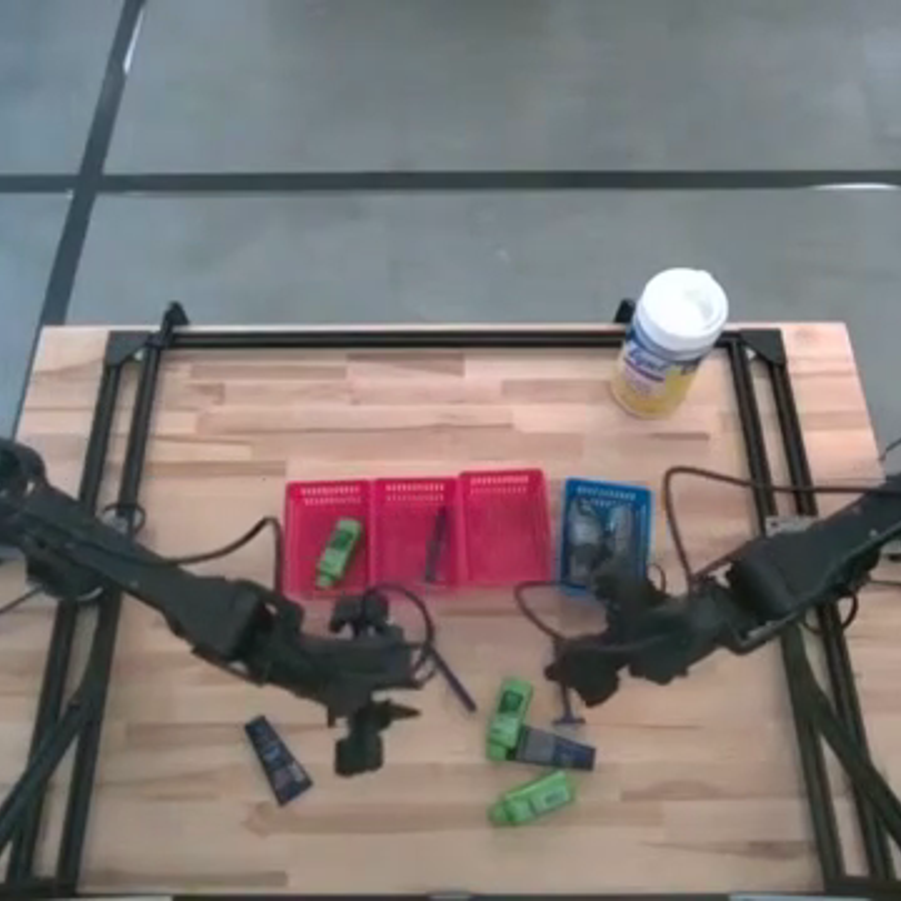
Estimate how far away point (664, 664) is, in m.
0.680
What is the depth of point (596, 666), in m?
0.752
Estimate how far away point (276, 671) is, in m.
0.712
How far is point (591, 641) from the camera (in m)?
0.766
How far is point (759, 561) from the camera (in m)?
0.697
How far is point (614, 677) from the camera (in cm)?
76.3
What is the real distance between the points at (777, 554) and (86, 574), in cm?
73.7
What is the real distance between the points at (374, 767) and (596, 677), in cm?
22.7
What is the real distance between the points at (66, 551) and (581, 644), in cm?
46.7
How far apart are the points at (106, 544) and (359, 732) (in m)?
0.298
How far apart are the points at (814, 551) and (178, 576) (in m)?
0.551
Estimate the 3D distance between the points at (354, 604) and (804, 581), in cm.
44.3
